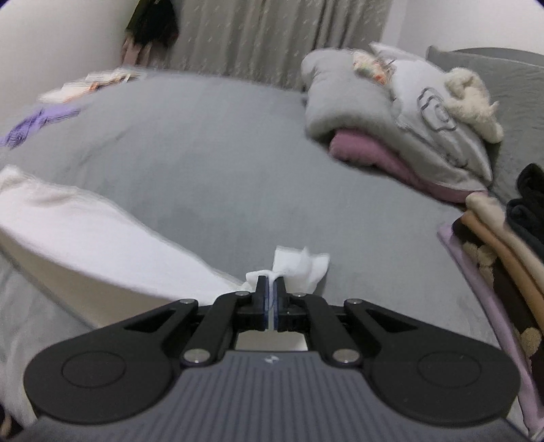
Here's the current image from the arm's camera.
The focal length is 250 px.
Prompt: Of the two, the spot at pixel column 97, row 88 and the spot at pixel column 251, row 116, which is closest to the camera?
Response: the spot at pixel column 251, row 116

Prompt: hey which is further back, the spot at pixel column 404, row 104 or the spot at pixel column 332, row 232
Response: the spot at pixel column 404, row 104

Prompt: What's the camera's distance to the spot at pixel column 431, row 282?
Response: 32.5 centimeters

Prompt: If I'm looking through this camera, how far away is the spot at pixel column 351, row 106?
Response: 57.5 centimeters

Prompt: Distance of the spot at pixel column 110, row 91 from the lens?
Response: 86.6 centimeters

